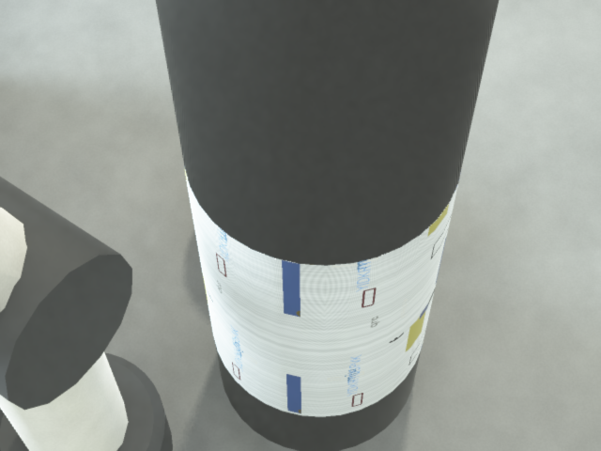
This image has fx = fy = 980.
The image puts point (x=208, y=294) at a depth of 35.9cm.
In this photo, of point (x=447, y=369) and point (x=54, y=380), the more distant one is point (x=447, y=369).
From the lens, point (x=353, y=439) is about 40.9cm away.
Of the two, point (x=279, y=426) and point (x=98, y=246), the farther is point (x=279, y=426).
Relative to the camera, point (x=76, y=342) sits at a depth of 28.8cm.
